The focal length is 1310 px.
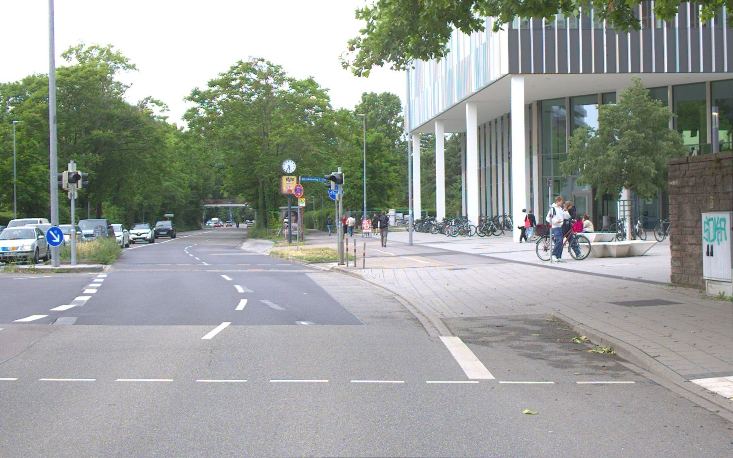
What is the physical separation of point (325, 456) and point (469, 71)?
232 feet

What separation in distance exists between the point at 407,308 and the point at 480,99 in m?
56.2

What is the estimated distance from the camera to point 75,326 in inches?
709

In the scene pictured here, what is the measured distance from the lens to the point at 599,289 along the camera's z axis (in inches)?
968

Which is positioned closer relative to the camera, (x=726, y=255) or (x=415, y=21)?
(x=415, y=21)

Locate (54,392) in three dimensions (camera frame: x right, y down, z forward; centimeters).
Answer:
(-266, 144, 1125)

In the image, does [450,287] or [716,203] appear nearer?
[716,203]

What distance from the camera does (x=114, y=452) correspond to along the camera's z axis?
8.34m

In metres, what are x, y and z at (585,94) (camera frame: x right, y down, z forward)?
(12.79, -7.49, 75.80)

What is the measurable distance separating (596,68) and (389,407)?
5499 cm

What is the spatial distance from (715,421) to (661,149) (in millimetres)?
38617

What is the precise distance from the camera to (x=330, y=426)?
31.0 feet

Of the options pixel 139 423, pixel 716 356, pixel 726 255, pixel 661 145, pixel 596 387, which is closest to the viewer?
pixel 139 423

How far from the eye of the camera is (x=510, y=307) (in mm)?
21320

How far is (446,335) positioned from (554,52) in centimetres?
4774

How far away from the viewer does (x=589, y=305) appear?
68.7 ft

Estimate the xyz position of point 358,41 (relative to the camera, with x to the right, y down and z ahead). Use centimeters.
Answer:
(-9, -273, 1960)

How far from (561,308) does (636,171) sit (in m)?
29.7

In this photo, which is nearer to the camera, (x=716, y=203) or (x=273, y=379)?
(x=273, y=379)

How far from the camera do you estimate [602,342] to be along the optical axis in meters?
16.2

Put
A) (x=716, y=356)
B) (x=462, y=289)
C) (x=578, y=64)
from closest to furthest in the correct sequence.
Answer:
1. (x=716, y=356)
2. (x=462, y=289)
3. (x=578, y=64)

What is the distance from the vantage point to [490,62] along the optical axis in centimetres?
7032

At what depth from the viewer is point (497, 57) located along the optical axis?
222ft
